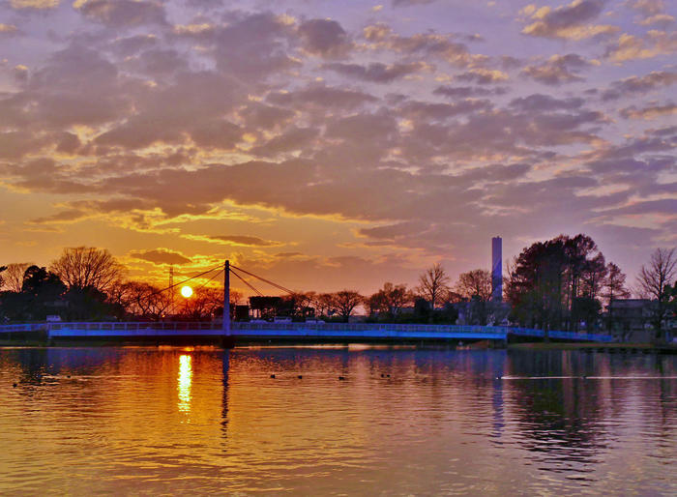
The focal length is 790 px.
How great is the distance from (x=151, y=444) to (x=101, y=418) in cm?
766

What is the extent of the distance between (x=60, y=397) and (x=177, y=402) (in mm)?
6809

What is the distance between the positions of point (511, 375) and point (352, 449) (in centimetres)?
4093

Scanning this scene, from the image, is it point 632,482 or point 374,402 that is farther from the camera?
point 374,402

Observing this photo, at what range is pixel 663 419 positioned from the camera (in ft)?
112

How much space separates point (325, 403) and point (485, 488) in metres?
20.3

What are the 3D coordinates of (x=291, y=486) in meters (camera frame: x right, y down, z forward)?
(-1.21, 6.13, 20.33)

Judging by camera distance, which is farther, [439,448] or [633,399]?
[633,399]

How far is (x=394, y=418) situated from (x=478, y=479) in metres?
12.6

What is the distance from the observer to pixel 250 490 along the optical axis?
782 inches

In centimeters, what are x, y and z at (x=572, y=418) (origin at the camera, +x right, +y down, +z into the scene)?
(1019, 740, 3450)

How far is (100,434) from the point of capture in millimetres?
28594

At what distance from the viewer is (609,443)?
89.2ft

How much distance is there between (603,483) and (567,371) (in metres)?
51.6

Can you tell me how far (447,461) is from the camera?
23656 millimetres

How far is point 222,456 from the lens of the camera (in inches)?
960

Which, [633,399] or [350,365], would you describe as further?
[350,365]

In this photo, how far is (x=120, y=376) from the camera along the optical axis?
194 feet

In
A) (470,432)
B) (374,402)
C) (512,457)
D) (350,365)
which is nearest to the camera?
(512,457)

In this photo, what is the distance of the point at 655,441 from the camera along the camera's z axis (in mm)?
27656

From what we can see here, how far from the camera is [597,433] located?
2958 cm

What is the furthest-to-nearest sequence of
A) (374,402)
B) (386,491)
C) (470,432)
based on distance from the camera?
(374,402), (470,432), (386,491)

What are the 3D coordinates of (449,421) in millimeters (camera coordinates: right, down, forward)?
(4590, 7156, 32781)
